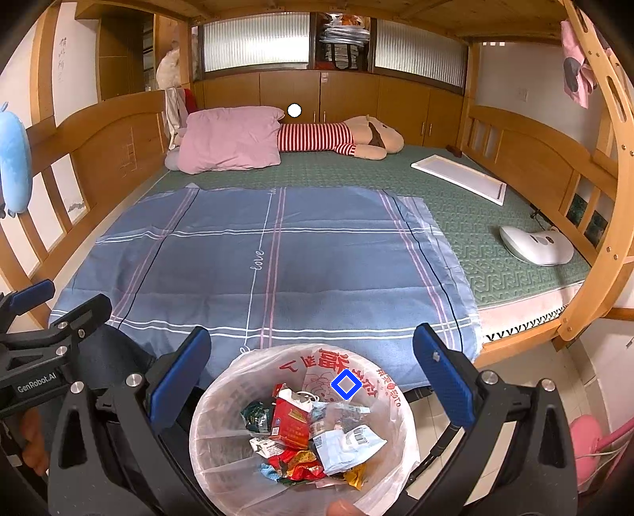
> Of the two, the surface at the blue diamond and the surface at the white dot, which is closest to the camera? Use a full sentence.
Depth-wise, of the surface at the blue diamond and the surface at the white dot, the nearer is the surface at the blue diamond.
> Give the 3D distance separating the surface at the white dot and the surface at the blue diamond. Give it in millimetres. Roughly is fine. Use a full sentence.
The estimated distance from the surface at the blue diamond to the surface at the white dot is 1560 mm.
